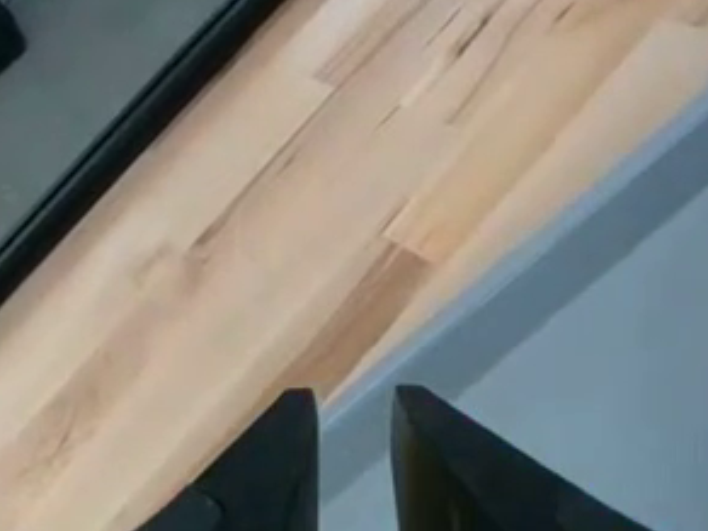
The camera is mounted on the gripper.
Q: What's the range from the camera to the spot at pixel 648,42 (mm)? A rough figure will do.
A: The spot at pixel 648,42 sits about 357 millimeters away.
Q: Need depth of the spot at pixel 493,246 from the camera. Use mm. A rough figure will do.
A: 333 millimeters from the camera.
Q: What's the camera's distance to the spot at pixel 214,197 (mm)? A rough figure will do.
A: I'd say 428 millimeters.
